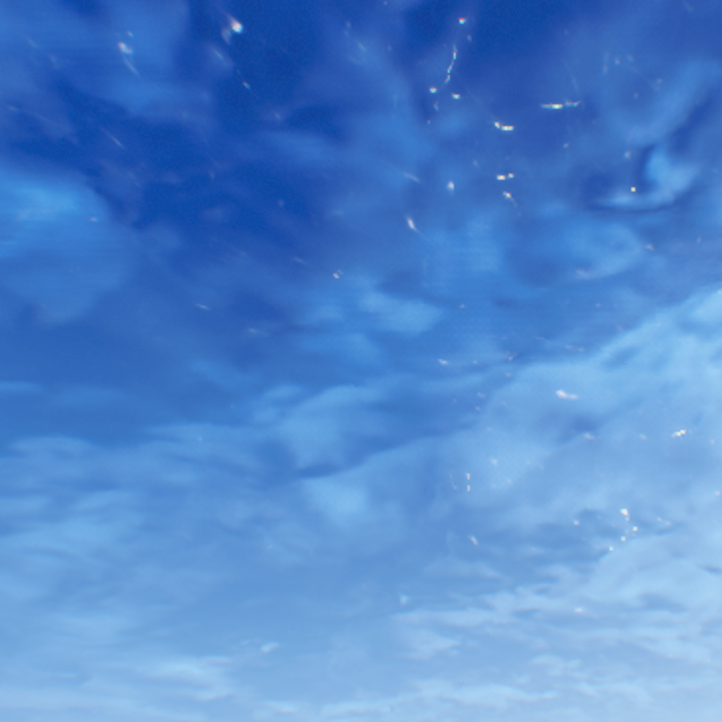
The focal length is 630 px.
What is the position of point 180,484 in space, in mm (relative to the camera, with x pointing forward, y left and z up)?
(13870, 3524, -2446)

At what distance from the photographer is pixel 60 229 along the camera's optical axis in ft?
29.4

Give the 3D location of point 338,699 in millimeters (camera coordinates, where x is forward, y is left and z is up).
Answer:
(26355, 607, -13197)

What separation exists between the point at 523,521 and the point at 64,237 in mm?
11694

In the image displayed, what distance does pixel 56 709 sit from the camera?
25.2m

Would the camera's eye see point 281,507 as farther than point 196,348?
Yes

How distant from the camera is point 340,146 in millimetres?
7834

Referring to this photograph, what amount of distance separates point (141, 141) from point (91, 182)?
946 millimetres

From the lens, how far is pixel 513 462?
13431 mm

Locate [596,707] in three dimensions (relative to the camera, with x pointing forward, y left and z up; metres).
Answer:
(29.93, -11.42, -16.42)

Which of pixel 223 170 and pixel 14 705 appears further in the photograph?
pixel 14 705

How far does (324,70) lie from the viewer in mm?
7099

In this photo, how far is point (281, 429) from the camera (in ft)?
40.7

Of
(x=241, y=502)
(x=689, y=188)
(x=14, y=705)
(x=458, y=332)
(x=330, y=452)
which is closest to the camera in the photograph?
(x=689, y=188)

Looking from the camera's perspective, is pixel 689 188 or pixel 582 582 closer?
pixel 689 188

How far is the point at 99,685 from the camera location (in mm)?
23460

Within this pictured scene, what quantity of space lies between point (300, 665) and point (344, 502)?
441 inches

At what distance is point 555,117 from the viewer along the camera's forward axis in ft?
24.2

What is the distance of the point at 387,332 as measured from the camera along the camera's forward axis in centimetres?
1037

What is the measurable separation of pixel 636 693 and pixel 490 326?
26.3 m

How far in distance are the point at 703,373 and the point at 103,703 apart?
2367 centimetres

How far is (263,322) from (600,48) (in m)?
6.25

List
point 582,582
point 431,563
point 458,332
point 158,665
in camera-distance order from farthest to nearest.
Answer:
point 158,665
point 582,582
point 431,563
point 458,332
